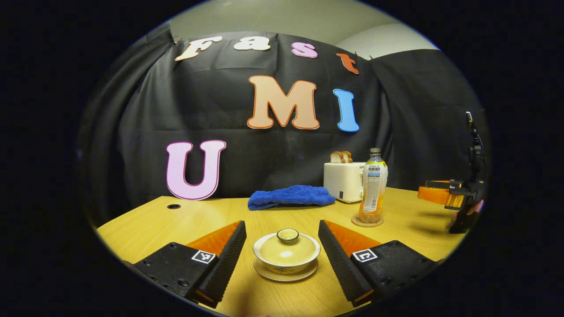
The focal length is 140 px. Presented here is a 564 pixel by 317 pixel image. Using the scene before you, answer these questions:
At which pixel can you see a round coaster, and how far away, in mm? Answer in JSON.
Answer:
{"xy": [368, 225], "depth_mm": 264}

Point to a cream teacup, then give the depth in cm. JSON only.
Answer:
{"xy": [286, 257], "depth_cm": 11.5}

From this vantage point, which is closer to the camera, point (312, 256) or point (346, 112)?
point (312, 256)

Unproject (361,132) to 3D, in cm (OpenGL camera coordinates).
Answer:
(48.7, 19.7, -75.0)

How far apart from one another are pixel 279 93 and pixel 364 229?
708 millimetres

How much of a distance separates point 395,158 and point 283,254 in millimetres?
972

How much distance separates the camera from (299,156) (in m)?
0.675

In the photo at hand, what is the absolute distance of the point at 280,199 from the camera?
17.45 inches

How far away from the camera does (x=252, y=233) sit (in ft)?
0.902

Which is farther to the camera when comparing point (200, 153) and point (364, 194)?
point (200, 153)

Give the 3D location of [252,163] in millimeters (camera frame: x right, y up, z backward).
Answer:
(-130, -13, -619)

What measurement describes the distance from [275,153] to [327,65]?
768mm

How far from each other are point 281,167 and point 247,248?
18.82 inches

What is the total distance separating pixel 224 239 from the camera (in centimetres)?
9.8

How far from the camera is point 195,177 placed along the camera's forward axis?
0.543 m

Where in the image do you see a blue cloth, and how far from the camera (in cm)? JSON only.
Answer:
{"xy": [291, 197], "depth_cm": 45.3}

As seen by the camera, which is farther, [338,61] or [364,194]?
[338,61]

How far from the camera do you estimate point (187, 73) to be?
488 millimetres

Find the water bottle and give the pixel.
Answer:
(372,185)

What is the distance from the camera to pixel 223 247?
3.36 inches

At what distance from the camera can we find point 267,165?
640 mm
